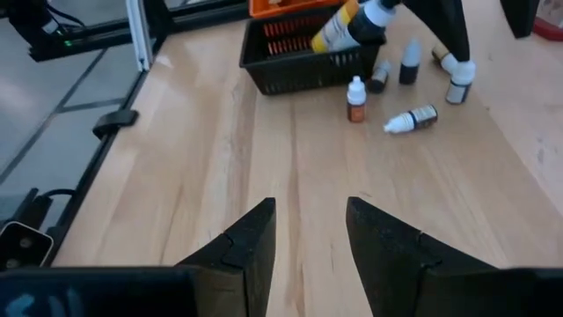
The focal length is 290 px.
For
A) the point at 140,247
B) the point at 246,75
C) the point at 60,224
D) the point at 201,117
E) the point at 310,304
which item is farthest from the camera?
the point at 246,75

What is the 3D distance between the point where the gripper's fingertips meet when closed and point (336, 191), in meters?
0.150

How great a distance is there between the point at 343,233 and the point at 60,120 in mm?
2469

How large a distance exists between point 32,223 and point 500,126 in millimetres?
445

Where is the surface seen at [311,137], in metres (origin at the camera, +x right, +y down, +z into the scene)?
(0.031, -0.024, 0.302)

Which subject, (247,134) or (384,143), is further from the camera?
(247,134)

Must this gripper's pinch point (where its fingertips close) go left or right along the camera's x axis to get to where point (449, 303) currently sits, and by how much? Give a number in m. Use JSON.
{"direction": "right", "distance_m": 0.019}

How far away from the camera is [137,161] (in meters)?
0.332

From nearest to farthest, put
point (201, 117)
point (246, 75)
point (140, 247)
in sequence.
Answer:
1. point (140, 247)
2. point (201, 117)
3. point (246, 75)

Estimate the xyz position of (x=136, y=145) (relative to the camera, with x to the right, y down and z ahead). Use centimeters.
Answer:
(-18.0, -1.8, 35.0)

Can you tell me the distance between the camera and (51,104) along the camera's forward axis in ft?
7.384

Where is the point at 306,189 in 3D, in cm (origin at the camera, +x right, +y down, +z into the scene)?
(2.2, 2.7, 26.2)

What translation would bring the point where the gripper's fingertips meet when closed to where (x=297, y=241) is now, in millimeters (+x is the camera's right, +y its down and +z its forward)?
(2, 47, 123)

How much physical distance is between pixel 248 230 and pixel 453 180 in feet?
0.729

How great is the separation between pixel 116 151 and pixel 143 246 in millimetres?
152

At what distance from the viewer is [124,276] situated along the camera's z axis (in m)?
0.035

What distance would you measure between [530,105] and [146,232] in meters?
0.384

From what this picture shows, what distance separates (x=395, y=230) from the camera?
0.076m

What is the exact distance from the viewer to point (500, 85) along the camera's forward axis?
29.5cm

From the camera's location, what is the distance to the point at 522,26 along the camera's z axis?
23.6cm

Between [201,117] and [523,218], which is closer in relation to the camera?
[523,218]

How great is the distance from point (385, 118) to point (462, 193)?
10.5 cm

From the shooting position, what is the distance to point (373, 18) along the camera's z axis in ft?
0.882

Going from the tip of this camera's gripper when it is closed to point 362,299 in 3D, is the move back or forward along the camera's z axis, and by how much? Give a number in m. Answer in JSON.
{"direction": "forward", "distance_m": 0.086}

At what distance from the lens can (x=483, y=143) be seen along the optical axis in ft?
0.838

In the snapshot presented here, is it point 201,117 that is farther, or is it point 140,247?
point 201,117

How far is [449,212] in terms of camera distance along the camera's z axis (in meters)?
0.222
